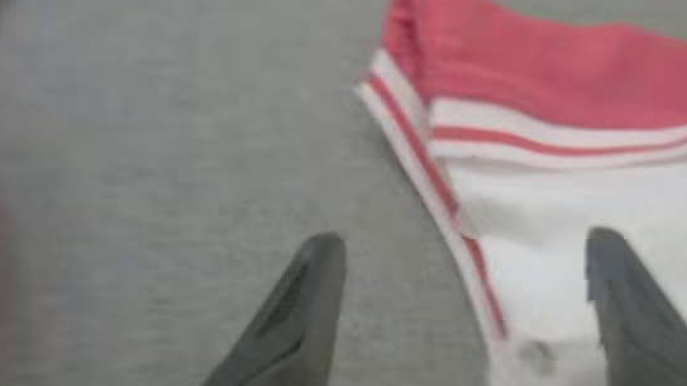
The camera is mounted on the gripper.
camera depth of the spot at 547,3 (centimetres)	21.6
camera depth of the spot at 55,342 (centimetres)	13.5
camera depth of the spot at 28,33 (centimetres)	18.6
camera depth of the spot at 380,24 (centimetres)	20.0
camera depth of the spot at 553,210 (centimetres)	14.2
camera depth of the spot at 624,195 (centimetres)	14.3
